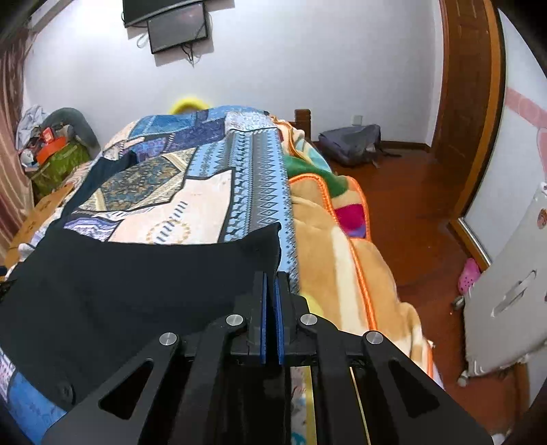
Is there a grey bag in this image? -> Yes.
